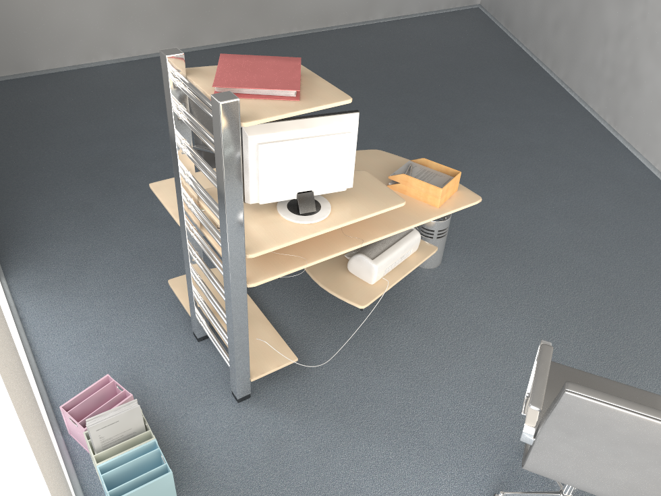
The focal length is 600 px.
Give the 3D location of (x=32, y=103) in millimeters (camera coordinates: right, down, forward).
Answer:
(-2679, -1296, 5380)

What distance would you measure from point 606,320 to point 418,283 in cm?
112

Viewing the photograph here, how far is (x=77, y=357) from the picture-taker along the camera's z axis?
3093mm

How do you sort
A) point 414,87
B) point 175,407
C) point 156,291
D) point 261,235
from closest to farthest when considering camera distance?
point 261,235
point 175,407
point 156,291
point 414,87

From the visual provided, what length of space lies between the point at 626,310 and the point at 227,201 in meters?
2.65

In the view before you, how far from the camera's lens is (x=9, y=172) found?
4454mm

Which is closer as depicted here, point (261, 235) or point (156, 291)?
point (261, 235)

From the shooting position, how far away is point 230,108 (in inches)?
78.9

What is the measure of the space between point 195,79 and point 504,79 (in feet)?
16.3

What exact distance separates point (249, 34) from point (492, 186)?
3.74m

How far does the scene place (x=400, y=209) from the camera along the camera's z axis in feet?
9.95

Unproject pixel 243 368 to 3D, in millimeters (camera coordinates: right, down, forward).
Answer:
(-404, 560, 2797)

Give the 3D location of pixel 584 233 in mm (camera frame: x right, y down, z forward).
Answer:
(1810, -106, 4250)

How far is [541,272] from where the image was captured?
3861 millimetres

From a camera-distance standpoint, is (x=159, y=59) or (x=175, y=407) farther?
(x=159, y=59)

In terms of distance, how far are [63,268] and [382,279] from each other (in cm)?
193

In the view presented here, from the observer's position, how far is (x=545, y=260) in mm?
3975

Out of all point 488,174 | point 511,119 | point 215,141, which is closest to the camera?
point 215,141

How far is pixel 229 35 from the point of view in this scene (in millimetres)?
6812

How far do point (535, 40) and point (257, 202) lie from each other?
5.70 m

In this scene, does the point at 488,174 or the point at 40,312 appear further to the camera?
the point at 488,174

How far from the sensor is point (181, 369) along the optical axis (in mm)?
3071

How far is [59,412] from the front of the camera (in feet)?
9.27
